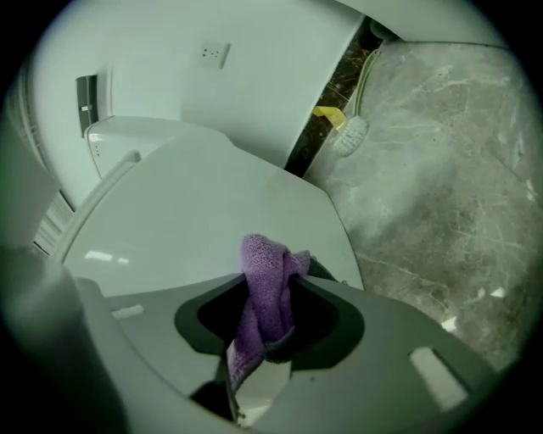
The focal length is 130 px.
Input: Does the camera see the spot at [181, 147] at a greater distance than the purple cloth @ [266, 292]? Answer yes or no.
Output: Yes.
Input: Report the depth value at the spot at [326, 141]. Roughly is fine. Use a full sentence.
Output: The spot at [326, 141] lies at roughly 0.41 metres from the camera.
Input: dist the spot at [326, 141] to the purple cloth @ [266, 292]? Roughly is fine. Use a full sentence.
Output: The spot at [326, 141] and the purple cloth @ [266, 292] are 0.50 metres apart.
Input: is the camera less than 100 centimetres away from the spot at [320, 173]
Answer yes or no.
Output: Yes.
